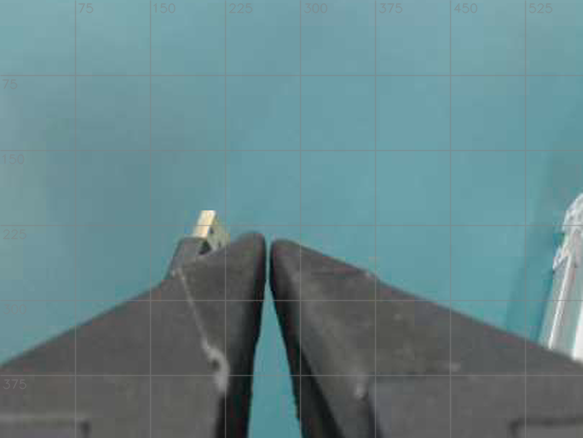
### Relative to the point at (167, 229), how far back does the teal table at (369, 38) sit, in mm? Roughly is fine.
Subtracting the depth of the point at (167, 229) from that of the teal table at (369, 38) gives 87 millimeters.

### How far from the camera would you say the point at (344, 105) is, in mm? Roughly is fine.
The distance from the camera to the point at (344, 105) is 336 millimeters.

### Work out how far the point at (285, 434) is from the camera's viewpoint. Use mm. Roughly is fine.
The point at (285, 434) has a depth from the camera of 247 millimeters.

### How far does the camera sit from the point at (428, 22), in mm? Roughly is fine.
Along the camera's viewing axis, the point at (428, 22) is 382 millimeters out.

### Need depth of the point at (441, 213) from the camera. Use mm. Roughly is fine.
In camera coordinates, the point at (441, 213) has a depth of 315 millimeters.

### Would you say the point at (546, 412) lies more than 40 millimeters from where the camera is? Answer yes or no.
Yes

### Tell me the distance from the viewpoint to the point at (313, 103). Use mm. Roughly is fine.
The camera sees the point at (313, 103) at a depth of 332 millimeters.

